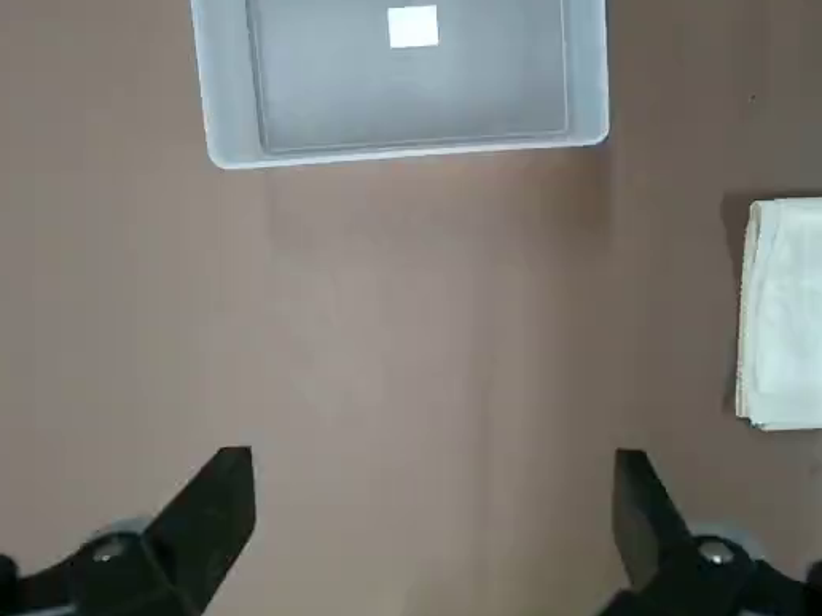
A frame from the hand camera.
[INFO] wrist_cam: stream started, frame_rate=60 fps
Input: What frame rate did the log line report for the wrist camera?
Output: 60 fps
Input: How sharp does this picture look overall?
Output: It is a little soft and slightly blurry, though the main objects are still easy to make out.
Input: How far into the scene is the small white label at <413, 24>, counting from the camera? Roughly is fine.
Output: It's about 578 mm away.
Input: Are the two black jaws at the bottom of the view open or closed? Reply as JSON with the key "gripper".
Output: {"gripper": "open"}
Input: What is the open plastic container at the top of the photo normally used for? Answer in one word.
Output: Storage
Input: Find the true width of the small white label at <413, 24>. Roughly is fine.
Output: Around 45 mm across.
